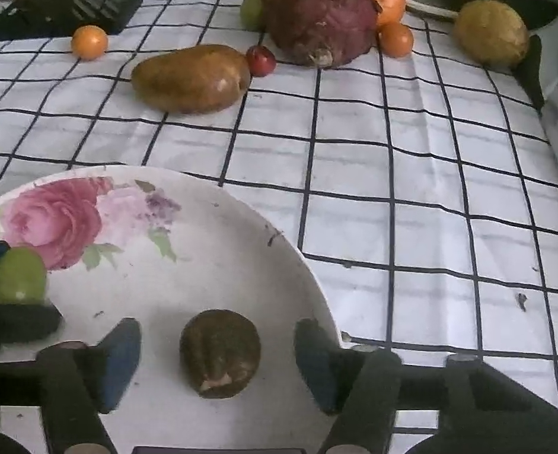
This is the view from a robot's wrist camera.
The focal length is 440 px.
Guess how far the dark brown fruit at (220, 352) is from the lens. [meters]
0.161 m
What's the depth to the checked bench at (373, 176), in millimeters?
247 mm
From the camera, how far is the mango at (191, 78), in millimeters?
247 mm
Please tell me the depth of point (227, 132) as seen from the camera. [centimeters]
26.5 cm
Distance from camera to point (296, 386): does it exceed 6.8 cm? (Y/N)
Y
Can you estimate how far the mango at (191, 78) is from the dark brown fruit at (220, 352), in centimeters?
16.2 cm
